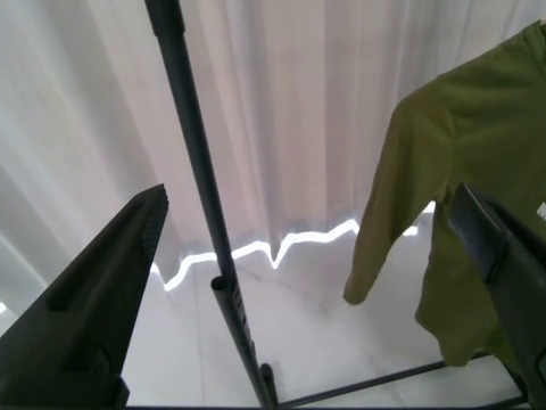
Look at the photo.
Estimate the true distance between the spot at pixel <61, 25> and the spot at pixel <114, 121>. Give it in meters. 0.250 meters
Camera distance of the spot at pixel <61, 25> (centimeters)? 81.7 centimeters
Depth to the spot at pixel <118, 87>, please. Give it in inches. 38.0 inches
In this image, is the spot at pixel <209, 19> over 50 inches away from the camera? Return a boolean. False
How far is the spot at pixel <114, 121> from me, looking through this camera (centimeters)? 99.4 centimeters
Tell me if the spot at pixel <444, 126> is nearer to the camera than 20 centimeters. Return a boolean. False
